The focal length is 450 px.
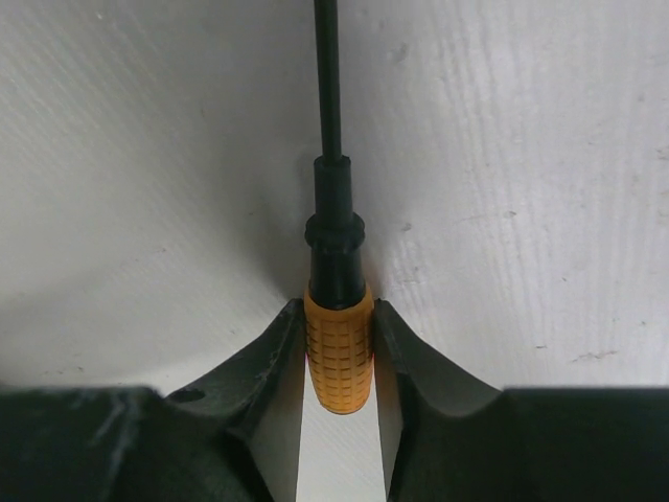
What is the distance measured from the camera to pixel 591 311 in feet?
0.507

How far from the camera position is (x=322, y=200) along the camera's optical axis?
0.363 ft

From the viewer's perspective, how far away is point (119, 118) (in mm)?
107

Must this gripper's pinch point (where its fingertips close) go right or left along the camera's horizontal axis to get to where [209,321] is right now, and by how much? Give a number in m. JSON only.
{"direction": "left", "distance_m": 0.046}

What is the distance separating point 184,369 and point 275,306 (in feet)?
0.179

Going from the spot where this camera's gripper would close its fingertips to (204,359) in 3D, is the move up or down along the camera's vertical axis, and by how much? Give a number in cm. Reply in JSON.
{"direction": "down", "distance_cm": 2.2}

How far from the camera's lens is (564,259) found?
0.137m

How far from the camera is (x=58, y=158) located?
0.374 feet

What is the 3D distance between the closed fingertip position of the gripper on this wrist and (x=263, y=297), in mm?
26

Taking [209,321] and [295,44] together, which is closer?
[295,44]

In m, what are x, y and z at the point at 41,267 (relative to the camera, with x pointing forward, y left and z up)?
(0.140, 0.090, -0.005)

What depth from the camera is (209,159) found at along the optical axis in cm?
11.4

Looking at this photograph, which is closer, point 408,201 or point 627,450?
point 627,450

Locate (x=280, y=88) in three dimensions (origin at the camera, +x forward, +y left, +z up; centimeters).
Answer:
(10.2, 1.2, 3.6)

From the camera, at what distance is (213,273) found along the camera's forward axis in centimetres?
14.2

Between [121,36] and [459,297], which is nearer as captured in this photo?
[121,36]

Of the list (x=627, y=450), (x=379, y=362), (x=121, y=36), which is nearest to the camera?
(x=627, y=450)

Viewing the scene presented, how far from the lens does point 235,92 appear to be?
0.102 metres

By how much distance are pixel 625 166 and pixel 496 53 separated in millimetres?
50

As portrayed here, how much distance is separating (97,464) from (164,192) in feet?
0.325

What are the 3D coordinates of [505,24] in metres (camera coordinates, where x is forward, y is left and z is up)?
(0.092, -0.035, 0.047)

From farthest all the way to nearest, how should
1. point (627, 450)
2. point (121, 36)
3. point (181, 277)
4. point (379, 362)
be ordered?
point (181, 277)
point (379, 362)
point (121, 36)
point (627, 450)

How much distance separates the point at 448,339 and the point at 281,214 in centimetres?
8.1

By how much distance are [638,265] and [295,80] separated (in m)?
0.119

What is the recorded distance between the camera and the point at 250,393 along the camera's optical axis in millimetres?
76

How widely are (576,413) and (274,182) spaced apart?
97mm

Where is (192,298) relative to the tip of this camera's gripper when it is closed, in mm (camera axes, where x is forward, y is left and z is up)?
(1, 49, 3)
